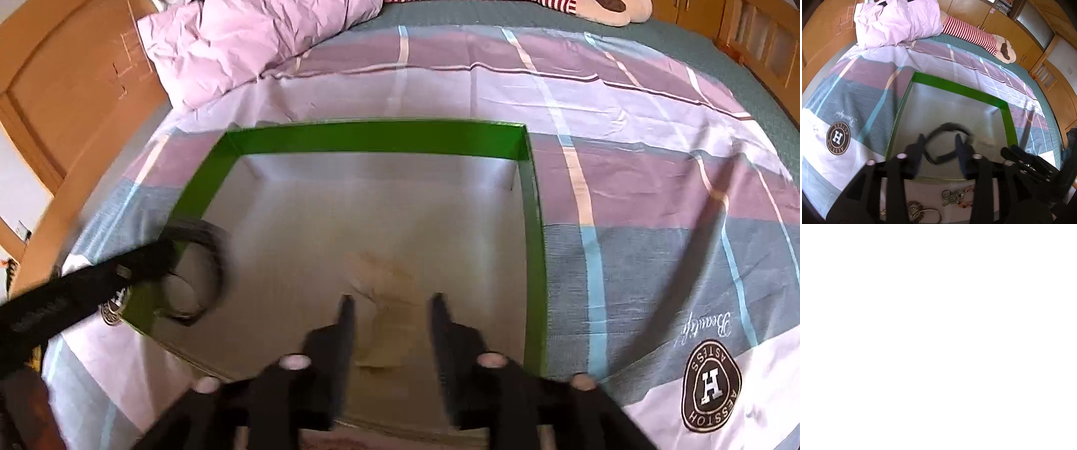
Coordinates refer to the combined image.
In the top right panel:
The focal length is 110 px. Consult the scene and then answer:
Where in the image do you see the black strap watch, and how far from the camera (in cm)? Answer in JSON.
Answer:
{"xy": [948, 143], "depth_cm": 23.6}

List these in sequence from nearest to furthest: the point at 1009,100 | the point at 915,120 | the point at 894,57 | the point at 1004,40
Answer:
the point at 915,120, the point at 894,57, the point at 1009,100, the point at 1004,40

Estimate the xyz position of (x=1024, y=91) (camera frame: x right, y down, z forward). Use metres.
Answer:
(0.625, -0.134, 0.585)

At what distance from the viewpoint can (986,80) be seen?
454 mm

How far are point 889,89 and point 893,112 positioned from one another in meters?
0.073

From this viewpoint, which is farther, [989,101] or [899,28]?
[899,28]

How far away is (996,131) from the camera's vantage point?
0.297 metres

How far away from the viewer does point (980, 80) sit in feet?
1.417

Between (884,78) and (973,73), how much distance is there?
373mm

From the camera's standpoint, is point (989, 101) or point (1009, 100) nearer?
point (989, 101)

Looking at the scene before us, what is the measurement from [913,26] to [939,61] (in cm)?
24.7

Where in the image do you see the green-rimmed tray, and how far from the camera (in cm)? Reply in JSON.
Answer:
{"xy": [956, 88], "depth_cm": 25.9}

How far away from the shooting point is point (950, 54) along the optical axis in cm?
49.0

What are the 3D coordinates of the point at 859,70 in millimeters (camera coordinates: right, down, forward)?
(-275, -135, 272)

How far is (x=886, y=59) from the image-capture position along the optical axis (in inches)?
13.22

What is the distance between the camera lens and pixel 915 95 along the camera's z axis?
11.02 inches

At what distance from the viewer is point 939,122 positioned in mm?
260

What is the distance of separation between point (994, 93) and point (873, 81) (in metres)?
0.464

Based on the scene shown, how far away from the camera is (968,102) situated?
29.7 centimetres
